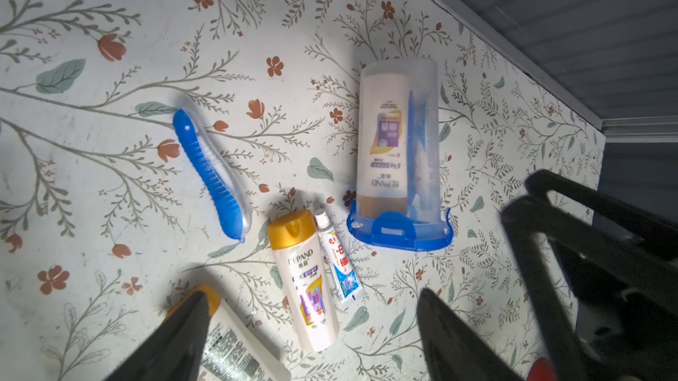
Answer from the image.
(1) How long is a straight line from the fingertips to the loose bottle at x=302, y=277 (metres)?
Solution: 0.134
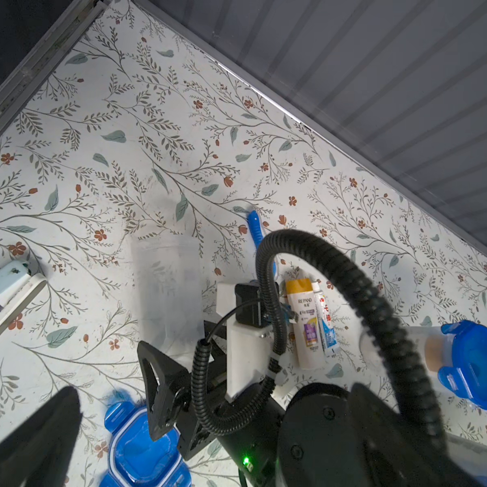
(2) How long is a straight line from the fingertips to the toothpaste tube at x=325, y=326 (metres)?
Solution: 0.373
